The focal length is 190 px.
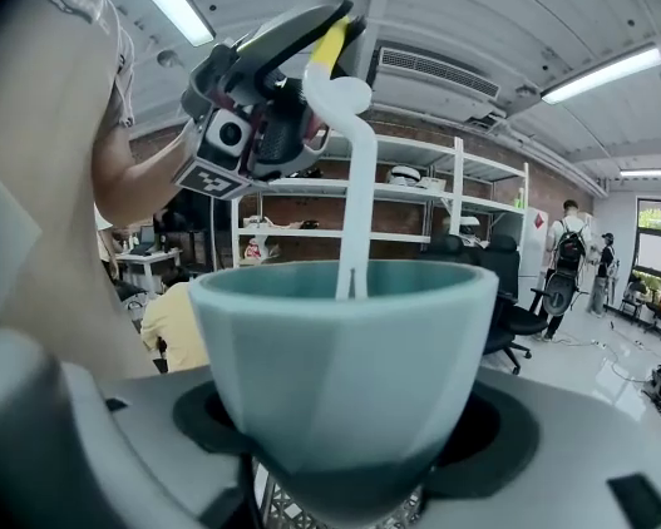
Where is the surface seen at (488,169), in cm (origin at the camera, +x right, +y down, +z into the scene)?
(173.2, -107.9, 156.5)

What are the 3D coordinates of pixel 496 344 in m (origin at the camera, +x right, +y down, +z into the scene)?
(1.009, 0.497, 0.861)

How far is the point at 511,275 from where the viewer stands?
1373 mm

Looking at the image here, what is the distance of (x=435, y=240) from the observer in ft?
4.880

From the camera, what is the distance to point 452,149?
1375 millimetres

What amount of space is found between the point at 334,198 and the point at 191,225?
1617 mm

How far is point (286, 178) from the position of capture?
1489mm

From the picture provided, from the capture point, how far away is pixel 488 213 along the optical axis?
203.2cm

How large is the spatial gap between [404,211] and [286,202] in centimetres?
140.4

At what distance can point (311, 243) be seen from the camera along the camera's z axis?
224.9 centimetres

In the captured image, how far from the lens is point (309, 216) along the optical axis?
7.180 feet

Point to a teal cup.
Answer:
(340, 352)

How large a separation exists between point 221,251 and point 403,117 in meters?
2.849

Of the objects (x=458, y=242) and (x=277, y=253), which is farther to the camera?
(x=277, y=253)

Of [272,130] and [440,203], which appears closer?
[272,130]

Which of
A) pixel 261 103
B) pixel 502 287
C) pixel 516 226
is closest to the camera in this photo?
pixel 261 103

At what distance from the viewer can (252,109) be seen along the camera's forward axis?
12.6 cm

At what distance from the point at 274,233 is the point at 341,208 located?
0.909m
